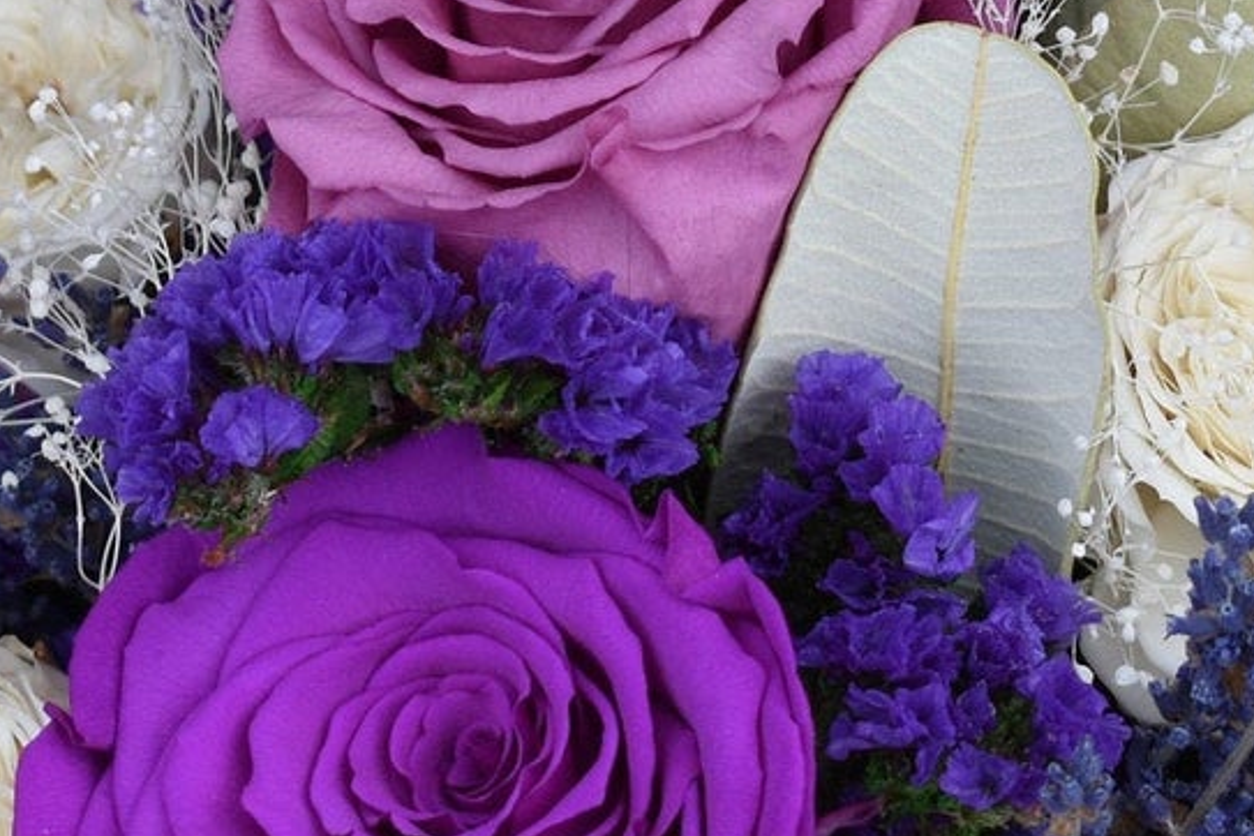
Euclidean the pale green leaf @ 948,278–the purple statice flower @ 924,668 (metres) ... 0.031
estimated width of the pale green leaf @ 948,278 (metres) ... 0.025
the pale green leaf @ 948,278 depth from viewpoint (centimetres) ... 39.3
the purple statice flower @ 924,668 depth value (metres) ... 0.389
